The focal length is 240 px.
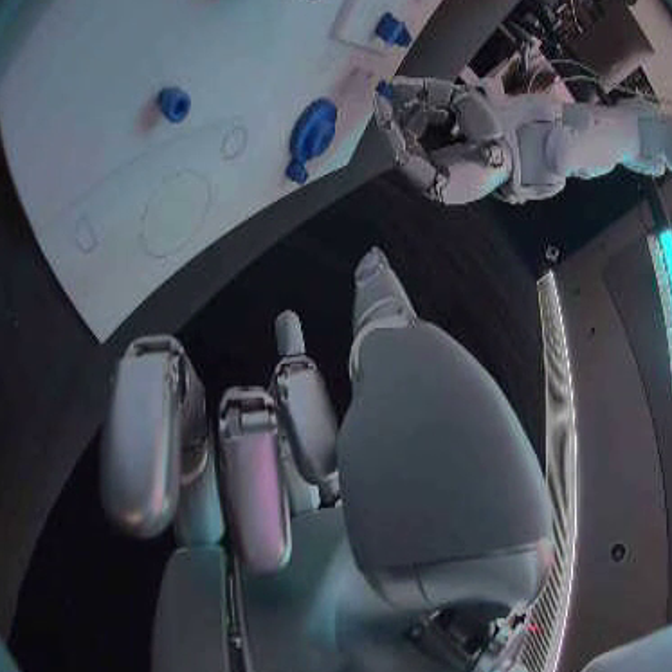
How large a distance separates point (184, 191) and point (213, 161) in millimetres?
28

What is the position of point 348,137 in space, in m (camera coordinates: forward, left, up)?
(0.319, -0.014, 0.237)

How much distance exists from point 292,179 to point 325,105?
7.6 centimetres

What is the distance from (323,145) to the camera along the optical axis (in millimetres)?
240

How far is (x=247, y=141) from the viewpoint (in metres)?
0.173

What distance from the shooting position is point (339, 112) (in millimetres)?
246

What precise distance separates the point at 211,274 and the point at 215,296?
0.030 meters

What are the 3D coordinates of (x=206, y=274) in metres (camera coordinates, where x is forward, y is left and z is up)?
(0.277, 0.162, 0.063)

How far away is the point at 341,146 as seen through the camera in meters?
0.323

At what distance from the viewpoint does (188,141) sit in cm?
12.6

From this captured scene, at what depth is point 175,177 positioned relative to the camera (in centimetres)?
13.6

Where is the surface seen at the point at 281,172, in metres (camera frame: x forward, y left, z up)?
(0.245, 0.061, 0.146)

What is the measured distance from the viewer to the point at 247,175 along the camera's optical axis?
0.670 feet

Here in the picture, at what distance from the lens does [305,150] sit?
23.1 cm

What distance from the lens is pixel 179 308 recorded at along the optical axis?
0.255m

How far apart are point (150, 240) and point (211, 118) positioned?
0.271ft
